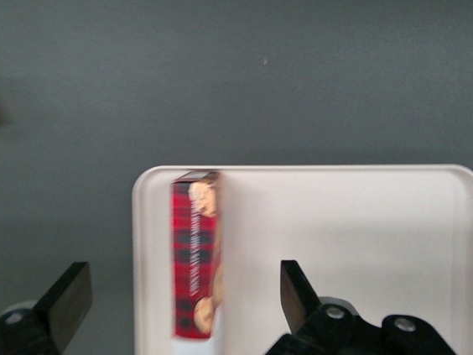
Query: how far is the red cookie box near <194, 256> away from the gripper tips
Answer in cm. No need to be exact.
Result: 12
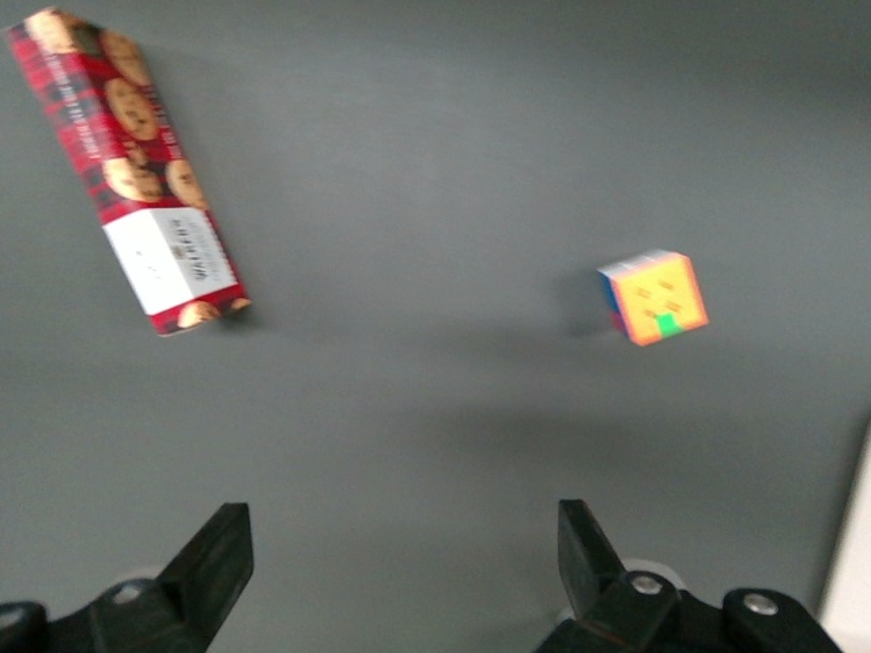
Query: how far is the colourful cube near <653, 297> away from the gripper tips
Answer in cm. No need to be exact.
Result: 31
